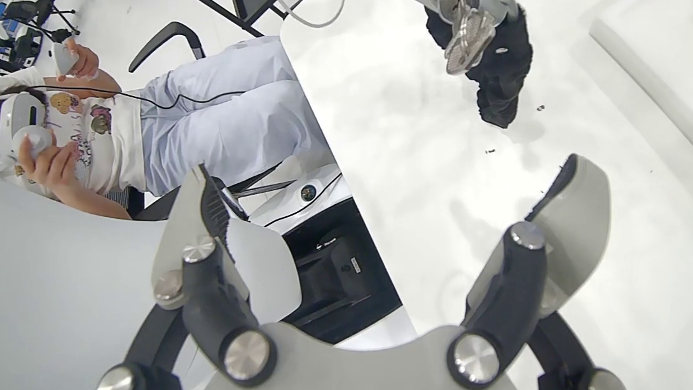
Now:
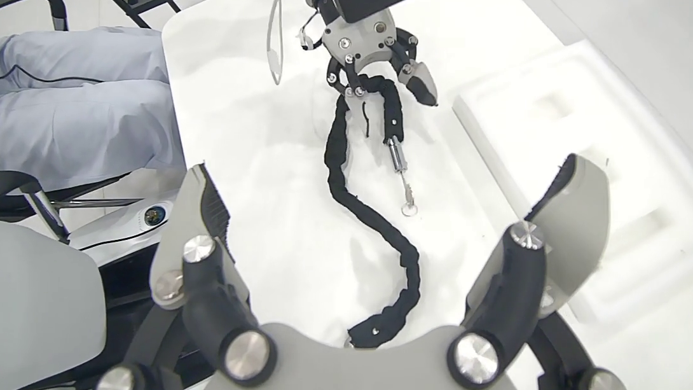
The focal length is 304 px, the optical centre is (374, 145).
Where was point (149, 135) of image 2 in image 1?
[290, 127]
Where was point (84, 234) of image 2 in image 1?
[260, 214]
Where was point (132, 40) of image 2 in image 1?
[257, 50]
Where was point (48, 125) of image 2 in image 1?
[217, 135]
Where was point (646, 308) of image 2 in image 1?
out of view
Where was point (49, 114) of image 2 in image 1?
[215, 126]
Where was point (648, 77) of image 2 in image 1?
out of view
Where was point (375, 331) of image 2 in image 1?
hidden
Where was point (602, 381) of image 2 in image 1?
on the gripper
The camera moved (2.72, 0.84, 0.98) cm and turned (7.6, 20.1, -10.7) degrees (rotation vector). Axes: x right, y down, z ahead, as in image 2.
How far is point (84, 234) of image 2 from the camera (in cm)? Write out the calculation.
In image 1: (260, 214)
Lens distortion: too large to triangulate
Depth by eye ≈ 70.8 cm
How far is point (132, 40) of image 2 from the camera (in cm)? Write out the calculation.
In image 1: (257, 50)
Lens distortion: too large to triangulate
Depth by eye ≈ 65.6 cm
